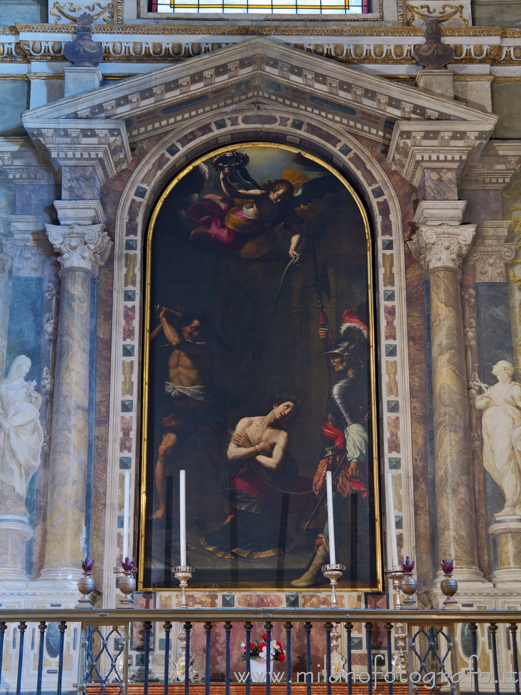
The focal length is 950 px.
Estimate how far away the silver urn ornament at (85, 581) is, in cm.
673.4
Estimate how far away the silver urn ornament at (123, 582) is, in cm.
696.5
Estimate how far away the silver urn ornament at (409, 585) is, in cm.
673.8
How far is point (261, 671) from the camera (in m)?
8.734
